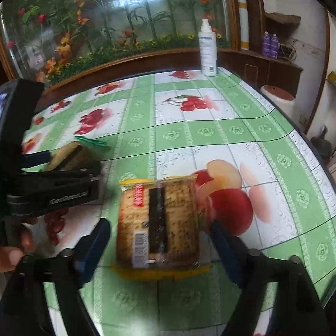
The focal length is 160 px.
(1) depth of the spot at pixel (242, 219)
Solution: Approx. 13.0 cm.
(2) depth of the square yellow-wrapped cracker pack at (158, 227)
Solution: Approx. 11.6 cm.
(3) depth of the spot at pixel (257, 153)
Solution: Approx. 18.1 cm.
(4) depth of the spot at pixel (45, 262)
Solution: Approx. 5.4 cm.
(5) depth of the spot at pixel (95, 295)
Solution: Approx. 9.5 cm.
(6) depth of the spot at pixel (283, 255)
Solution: Approx. 10.0 cm.
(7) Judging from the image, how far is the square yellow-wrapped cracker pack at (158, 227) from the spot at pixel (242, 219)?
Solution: Approx. 7.9 cm.
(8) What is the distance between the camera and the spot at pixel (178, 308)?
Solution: Approx. 8.7 cm.
